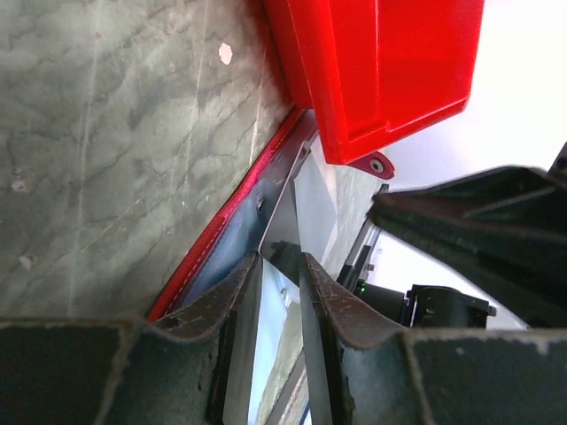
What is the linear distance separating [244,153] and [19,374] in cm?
11.1

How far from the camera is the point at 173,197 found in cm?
10.4

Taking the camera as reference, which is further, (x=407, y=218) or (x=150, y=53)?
(x=407, y=218)

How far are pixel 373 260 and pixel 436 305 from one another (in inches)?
9.27

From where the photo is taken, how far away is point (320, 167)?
187 millimetres

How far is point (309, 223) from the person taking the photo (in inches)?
7.35

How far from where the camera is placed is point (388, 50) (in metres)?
0.173

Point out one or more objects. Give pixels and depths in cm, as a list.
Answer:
- grey card (283, 226): 15.9 cm

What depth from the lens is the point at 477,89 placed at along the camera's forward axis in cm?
52.3

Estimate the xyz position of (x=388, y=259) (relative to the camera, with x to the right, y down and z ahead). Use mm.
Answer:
(224, 96, 735)

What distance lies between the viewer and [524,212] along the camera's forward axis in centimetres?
15.4

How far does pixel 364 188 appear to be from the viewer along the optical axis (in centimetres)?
41.8

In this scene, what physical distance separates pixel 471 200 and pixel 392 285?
0.627 meters

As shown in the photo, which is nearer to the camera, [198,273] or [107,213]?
[107,213]

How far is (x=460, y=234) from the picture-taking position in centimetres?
14.4

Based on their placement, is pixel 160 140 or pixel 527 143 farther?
pixel 527 143

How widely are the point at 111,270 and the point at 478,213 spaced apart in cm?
14.5

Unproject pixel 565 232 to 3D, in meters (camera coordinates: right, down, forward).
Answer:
(0.121, 0.008, 0.146)
